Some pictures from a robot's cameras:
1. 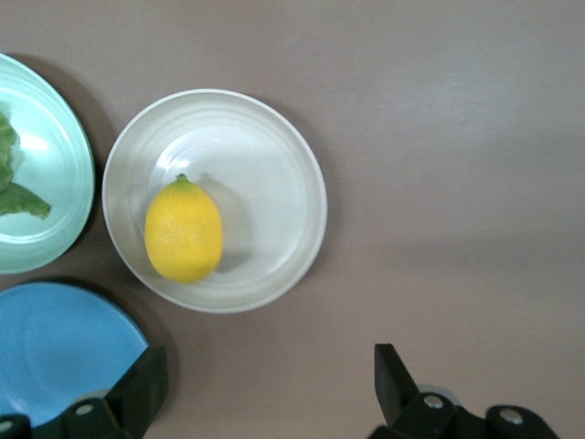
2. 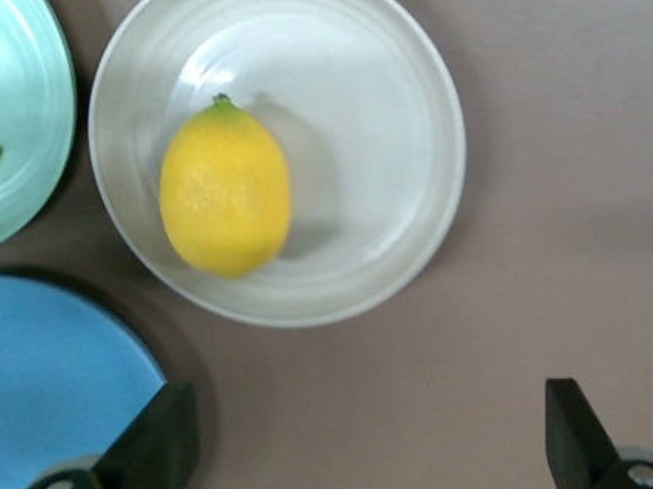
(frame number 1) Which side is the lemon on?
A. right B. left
B
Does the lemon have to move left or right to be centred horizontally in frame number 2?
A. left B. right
B
